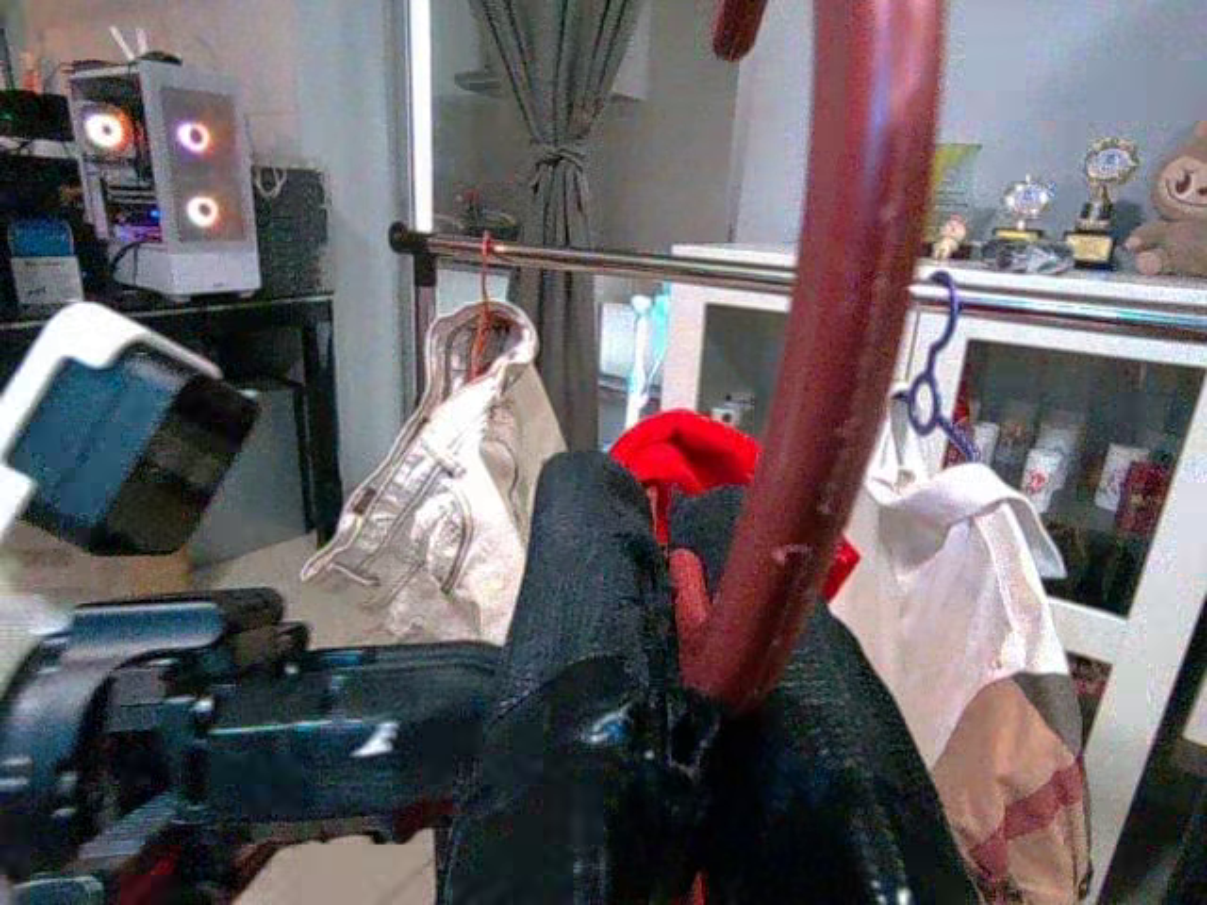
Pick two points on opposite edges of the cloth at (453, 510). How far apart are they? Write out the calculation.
Physical span: about 28.4 cm
Edges: (389, 631), (533, 361)
Apparent span = sqrt((533 - 389)^2 + (631 - 361)^2) = 306 px
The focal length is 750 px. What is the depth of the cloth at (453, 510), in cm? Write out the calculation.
Distance = focal length * physical span / apparent span = 750 * 28.4 / 306 = 69.6 cm
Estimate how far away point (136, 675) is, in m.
0.128
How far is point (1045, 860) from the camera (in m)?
0.389
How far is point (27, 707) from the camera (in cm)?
12.6
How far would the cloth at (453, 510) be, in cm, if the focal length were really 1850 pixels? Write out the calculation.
Distance = focal length * physical span / apparent span = 1850 * 28.4 / 306 = 171.7 cm
